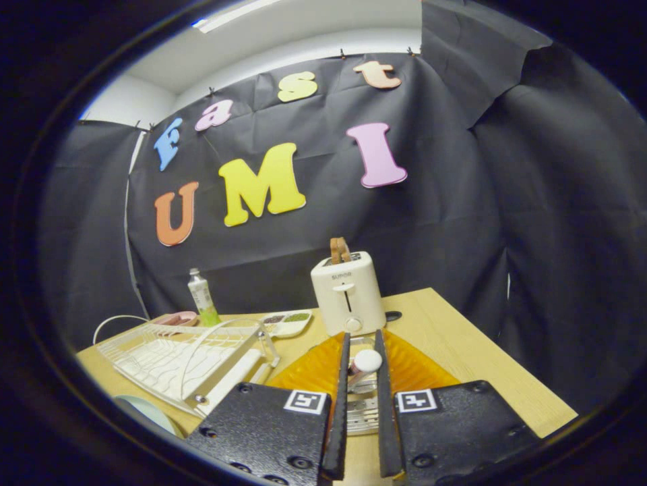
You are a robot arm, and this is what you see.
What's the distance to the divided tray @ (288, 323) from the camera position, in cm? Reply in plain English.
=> Along the camera's viewing axis, the divided tray @ (288, 323) is 49.3 centimeters out.
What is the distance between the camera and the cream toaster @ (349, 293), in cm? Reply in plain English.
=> From the lens, the cream toaster @ (349, 293) is about 35.5 centimeters away.
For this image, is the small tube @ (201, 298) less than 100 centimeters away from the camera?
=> yes
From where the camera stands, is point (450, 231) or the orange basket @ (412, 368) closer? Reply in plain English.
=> In the comparison between point (450, 231) and the orange basket @ (412, 368), the closer to the camera is the orange basket @ (412, 368).
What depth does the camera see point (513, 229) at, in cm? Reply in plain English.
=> Point (513, 229) sits 52.6 centimeters from the camera.
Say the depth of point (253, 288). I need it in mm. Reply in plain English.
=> From the lens, point (253, 288) is about 754 millimeters away.
